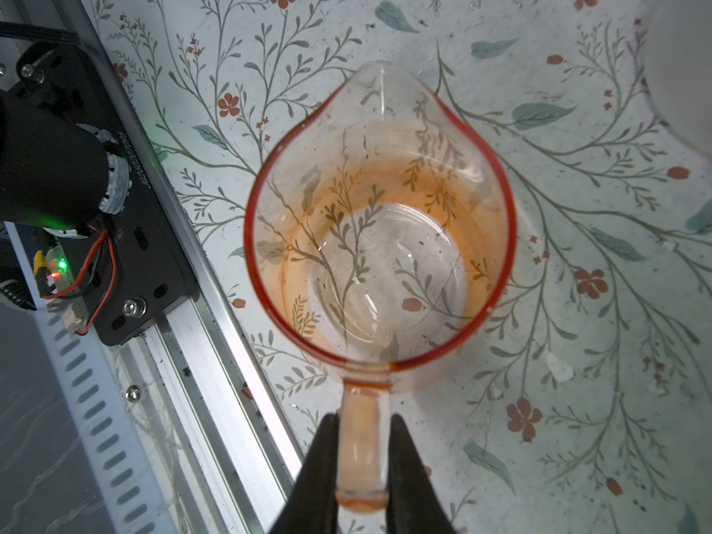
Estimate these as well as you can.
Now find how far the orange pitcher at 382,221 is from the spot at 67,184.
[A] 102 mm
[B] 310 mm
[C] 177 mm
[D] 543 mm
C
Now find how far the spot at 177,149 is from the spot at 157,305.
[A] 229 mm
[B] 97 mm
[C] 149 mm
B
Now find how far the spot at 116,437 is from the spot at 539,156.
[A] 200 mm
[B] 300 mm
B
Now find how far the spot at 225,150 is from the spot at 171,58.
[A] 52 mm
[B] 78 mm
B
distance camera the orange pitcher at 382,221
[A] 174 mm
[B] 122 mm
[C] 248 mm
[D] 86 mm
A
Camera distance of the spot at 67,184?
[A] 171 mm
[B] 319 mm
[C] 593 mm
A
